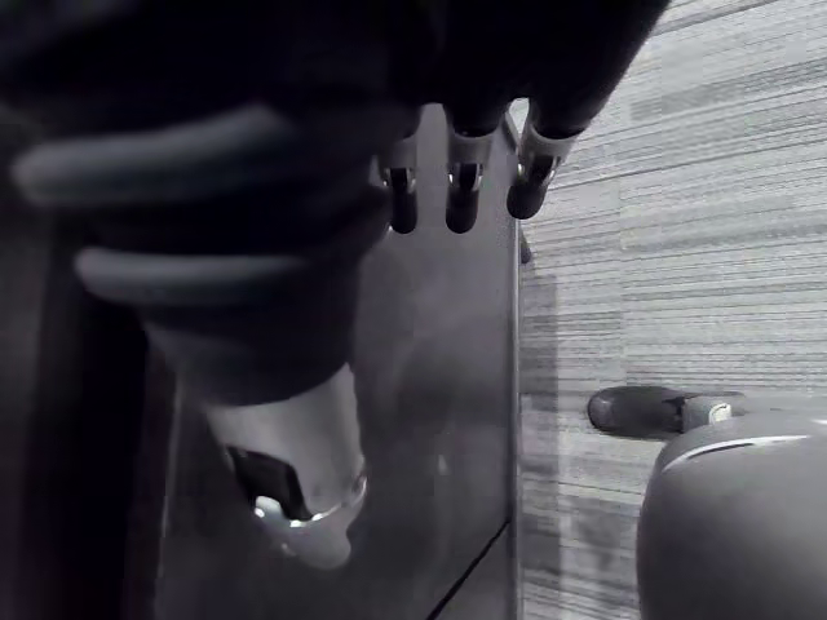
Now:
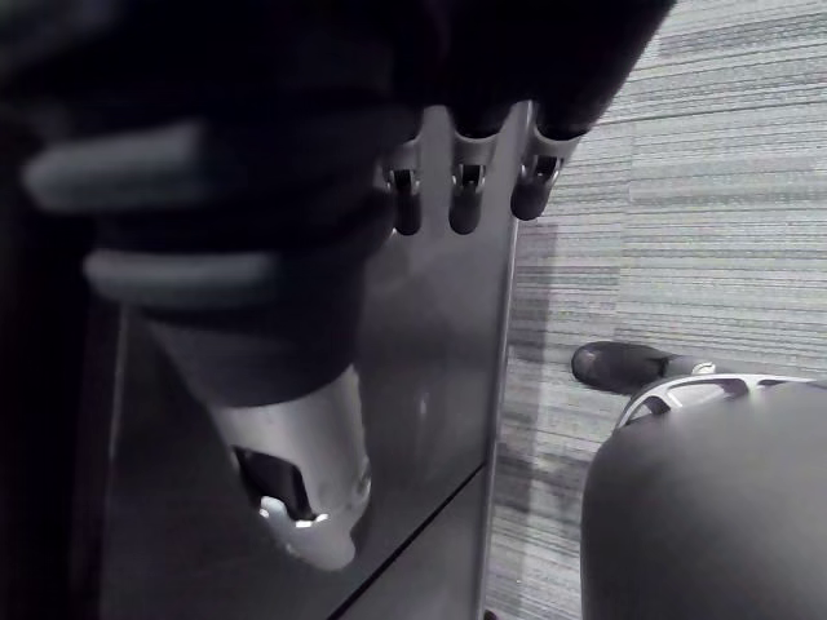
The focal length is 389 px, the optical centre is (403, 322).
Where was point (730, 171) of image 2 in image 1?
[715, 214]
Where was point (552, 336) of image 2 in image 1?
[563, 383]
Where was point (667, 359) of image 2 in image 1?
[683, 399]
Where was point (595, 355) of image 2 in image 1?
[610, 402]
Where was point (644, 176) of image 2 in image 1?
[633, 225]
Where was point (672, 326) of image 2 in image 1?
[683, 365]
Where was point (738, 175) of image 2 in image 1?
[723, 217]
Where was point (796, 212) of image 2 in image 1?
[786, 247]
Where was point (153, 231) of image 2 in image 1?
on the gripper
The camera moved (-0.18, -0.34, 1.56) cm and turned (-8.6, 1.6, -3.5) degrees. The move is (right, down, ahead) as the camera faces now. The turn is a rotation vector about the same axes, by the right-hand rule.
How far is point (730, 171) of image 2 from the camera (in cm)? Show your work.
Same point in image 1: (715, 214)
Lens distortion: small
Corrected for the turn = (715, 214) rotated by (8.6, -1.6, 3.5) degrees = (721, 171)
Disparity in x = 721 - 730 = -9 px, too small to triangulate
Depth by eye ≈ 52.4 cm
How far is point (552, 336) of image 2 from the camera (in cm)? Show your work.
Same point in image 1: (563, 383)
Lens distortion: small
Corrected for the turn = (563, 383) rotated by (8.6, -1.6, 3.5) degrees = (546, 333)
Disparity in x = 546 - 552 = -6 px, too small to triangulate
Depth by eye ≈ 59.8 cm
